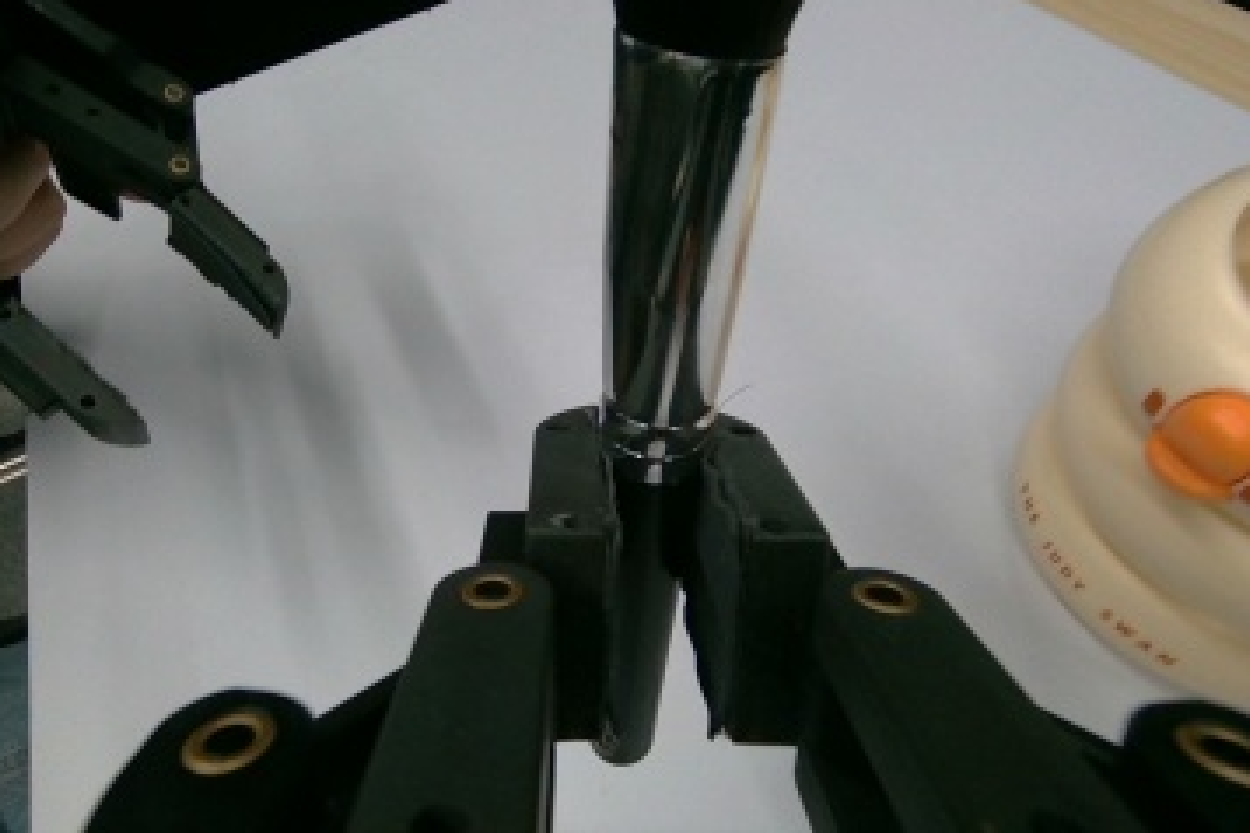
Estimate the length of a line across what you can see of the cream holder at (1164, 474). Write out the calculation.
Actual size ≈ 10.8 cm
Edge pixels: (1162, 215), (1162, 677)
Size in the image = 677 − 215 = 462 px
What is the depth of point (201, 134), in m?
0.42
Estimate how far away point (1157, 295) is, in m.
0.15
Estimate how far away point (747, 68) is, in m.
0.06
